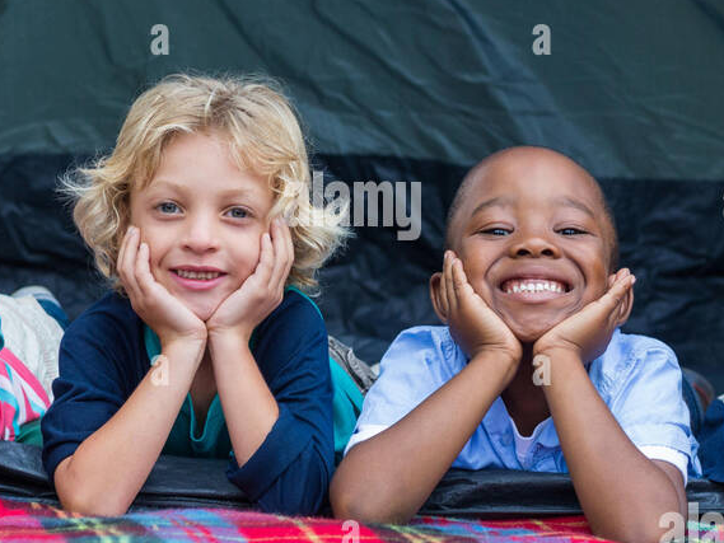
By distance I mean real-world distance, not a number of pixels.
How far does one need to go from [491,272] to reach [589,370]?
0.25 meters

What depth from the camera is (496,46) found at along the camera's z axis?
421cm

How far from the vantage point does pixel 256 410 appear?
99.1 inches

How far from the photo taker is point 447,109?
4.23 metres

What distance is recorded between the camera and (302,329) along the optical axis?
8.83ft

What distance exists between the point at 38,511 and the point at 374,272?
181cm

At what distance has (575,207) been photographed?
2750mm

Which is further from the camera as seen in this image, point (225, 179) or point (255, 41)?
point (255, 41)

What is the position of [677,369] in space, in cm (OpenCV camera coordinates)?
(52, 16, 279)

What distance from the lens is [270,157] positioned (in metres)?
2.72

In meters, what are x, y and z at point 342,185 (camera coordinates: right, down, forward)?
(-0.05, -0.21, 4.23)

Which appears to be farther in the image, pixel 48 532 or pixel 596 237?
pixel 596 237

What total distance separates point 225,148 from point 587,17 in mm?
1749

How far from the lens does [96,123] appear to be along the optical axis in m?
4.25

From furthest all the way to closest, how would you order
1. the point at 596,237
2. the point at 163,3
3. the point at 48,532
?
the point at 163,3
the point at 596,237
the point at 48,532

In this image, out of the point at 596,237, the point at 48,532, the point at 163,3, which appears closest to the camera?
the point at 48,532

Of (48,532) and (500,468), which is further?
(500,468)

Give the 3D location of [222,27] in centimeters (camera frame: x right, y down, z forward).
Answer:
(-35, -61, 425)

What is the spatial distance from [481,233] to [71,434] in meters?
0.72

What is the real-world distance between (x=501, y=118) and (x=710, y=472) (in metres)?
1.75

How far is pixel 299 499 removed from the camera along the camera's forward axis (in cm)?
252

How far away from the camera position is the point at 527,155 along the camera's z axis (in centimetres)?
282

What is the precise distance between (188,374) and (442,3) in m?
1.95
